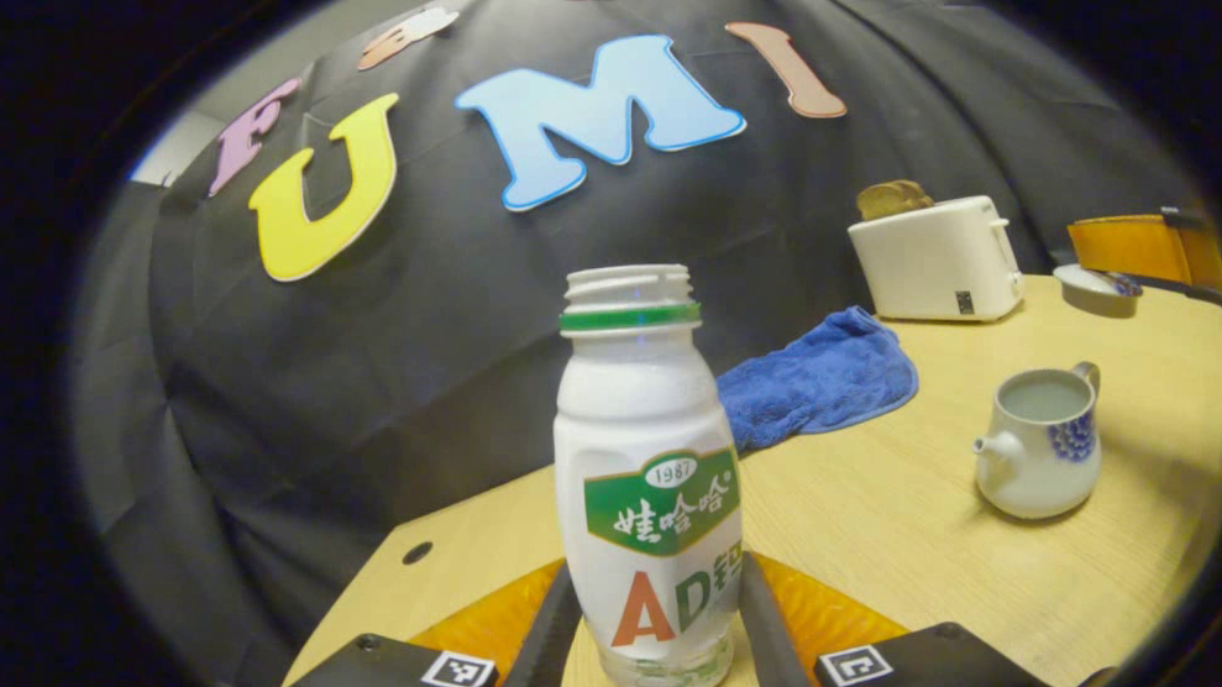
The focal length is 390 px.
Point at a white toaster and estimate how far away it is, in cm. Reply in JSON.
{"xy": [935, 253], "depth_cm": 34.0}
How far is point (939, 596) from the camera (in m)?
0.133
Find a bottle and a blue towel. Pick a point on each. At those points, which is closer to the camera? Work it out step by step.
Bottle: pixel (644, 445), depth ≈ 8.6 cm
Blue towel: pixel (837, 377), depth ≈ 39.6 cm
Comparison: 8.6 < 39.6
Answer: bottle
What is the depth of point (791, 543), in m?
0.234
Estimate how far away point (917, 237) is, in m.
0.353
